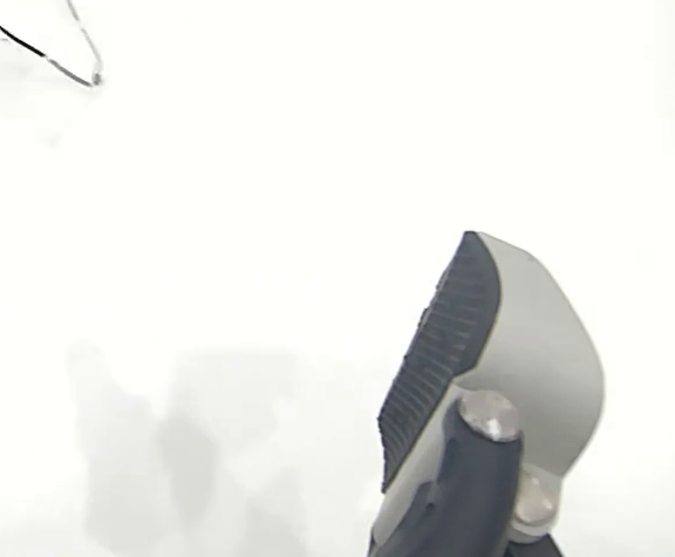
Pixel (186,448) — depth in cm? Say it as you would aloud.
Twenty-one centimetres
Pixel (154,96) — depth in cm? Say it as you would aloud.
Twenty-six centimetres
Pixel (552,174) — depth in cm? Say it as you would aloud.
Twenty-seven centimetres
Pixel (442,107) — depth in cm? Say it as you would aloud.
Twenty-seven centimetres
